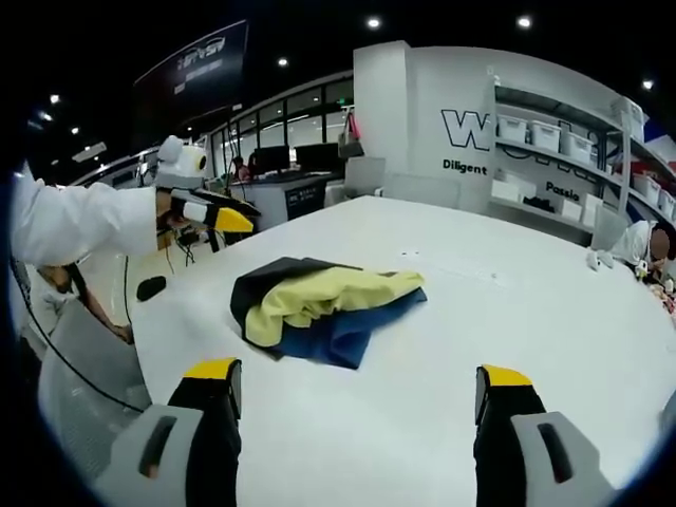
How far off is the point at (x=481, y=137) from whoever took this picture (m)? 1.912m
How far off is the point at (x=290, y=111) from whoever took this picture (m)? 3.590m
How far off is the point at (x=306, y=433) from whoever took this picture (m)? 0.178m
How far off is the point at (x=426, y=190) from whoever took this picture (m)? 1.083m
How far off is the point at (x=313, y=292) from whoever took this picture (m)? 0.281m
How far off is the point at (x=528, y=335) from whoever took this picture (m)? 0.265m
